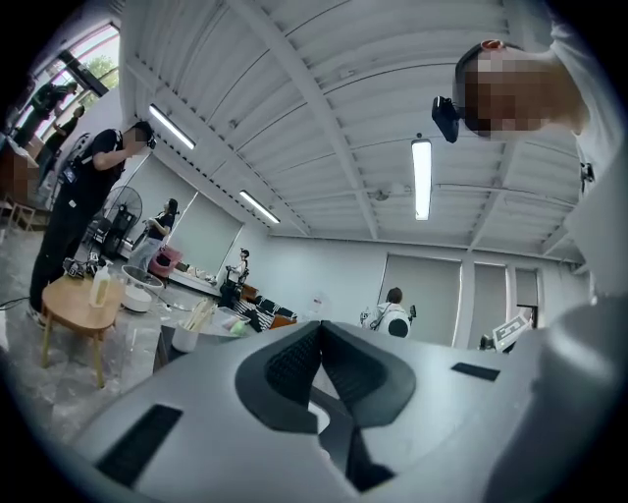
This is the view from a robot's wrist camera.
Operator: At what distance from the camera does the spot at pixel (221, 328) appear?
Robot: Approximately 2.18 metres.
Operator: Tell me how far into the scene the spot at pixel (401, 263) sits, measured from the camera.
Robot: Approximately 2.90 metres.
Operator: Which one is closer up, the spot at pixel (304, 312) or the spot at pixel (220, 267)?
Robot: The spot at pixel (304, 312).
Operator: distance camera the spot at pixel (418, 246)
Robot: Approximately 2.81 metres.
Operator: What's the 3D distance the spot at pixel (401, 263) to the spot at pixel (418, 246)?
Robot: Approximately 0.53 metres.
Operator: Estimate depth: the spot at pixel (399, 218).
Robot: Approximately 2.50 metres.
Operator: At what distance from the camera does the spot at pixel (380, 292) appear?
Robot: Approximately 2.84 metres.
